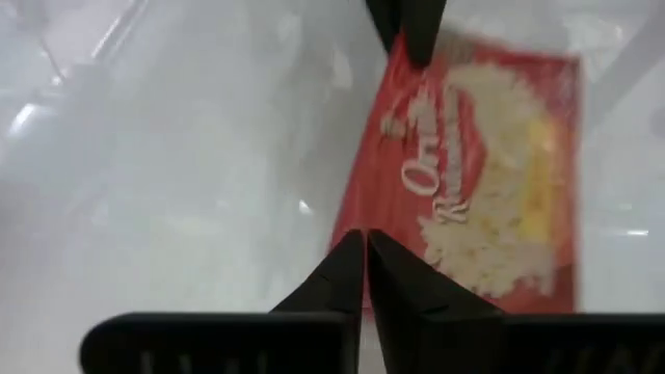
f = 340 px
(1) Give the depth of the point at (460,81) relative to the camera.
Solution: 16.2 cm
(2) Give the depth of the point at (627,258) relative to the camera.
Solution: 15.6 cm
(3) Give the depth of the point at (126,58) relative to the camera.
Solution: 22.8 cm
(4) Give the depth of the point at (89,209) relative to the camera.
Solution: 16.9 cm
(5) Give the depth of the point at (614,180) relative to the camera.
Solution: 17.8 cm
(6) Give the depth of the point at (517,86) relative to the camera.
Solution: 16.8 cm
